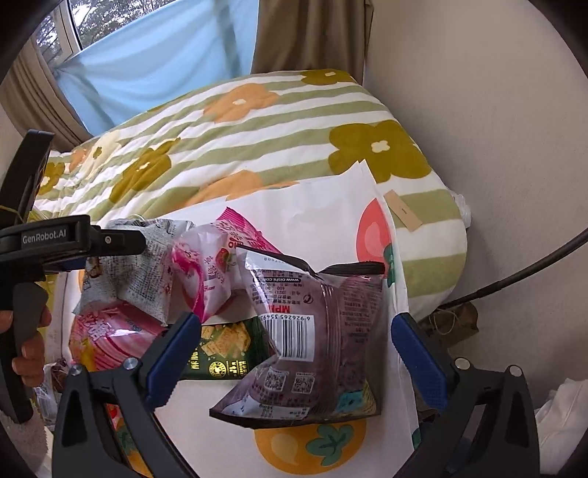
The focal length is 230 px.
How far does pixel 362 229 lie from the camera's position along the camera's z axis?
197mm

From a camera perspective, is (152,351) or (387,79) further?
(387,79)

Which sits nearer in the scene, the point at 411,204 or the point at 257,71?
the point at 411,204

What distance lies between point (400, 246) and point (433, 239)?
0.08 m

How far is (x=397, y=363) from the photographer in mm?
112

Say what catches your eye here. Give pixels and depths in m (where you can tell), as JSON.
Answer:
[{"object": "black cable", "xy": [532, 271]}, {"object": "wall", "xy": [477, 110]}, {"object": "dark green cracker packet", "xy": [224, 349], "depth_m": 0.160}, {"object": "pink-and-white packet", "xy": [205, 271], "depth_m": 0.143}, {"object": "flowered quilt", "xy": [257, 129], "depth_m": 0.598}, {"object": "pale green packet", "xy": [140, 271], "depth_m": 0.147}]

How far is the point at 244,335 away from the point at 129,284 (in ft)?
0.34

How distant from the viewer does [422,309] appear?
1.273 feet

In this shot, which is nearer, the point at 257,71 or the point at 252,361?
the point at 252,361

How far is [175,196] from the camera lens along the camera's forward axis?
48.5cm

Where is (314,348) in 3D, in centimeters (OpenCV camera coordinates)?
(0.9, 4.6, 9.9)

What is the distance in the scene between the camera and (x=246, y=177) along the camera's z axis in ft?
1.66

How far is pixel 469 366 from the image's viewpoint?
0.06 m

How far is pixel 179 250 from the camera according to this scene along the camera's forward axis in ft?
0.53

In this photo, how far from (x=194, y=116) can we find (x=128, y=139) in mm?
353

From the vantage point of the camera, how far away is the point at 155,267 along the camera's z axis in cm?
15.1

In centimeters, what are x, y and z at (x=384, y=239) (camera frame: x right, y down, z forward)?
(7.4, -0.9, 17.7)

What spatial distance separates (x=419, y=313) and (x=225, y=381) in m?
0.39
